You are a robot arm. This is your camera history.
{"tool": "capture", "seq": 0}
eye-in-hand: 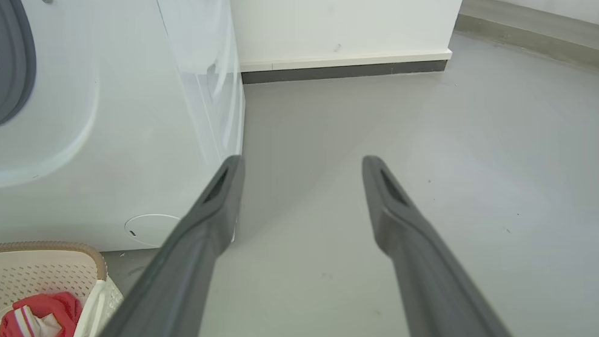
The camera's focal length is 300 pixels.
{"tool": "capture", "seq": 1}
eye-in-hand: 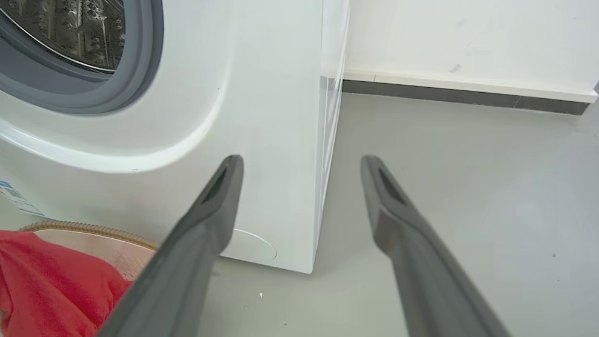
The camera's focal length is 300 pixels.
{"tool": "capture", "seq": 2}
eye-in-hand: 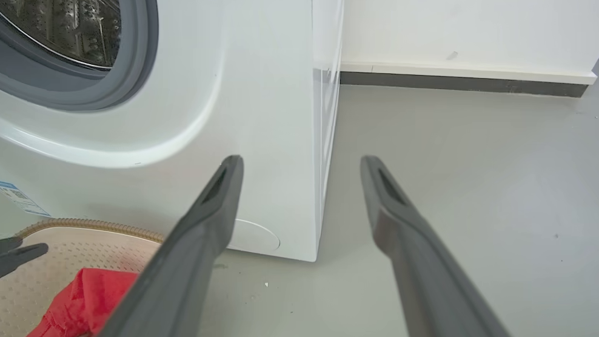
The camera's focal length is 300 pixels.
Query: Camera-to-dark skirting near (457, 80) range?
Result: 0.834 m.
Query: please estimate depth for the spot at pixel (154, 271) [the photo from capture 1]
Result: 0.069 m.
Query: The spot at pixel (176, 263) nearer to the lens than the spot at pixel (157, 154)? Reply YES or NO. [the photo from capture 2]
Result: YES.
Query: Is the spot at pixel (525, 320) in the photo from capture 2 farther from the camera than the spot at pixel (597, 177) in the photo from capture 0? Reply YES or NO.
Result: NO.
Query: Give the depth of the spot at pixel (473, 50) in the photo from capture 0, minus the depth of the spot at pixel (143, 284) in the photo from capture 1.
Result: 1.044 m.
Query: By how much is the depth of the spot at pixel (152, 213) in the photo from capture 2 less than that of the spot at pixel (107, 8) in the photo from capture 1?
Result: 0.112 m.
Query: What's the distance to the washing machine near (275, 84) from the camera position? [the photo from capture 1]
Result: 0.243 m.
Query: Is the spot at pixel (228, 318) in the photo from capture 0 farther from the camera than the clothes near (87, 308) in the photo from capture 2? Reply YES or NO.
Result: YES.
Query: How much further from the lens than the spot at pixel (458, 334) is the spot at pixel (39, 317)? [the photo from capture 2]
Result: 0.417 m.
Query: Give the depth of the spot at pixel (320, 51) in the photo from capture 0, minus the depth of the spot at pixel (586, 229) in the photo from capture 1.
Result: 0.337 m.
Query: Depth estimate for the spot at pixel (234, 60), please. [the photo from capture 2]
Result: 0.245 m.
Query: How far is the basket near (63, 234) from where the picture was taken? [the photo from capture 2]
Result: 0.458 m.
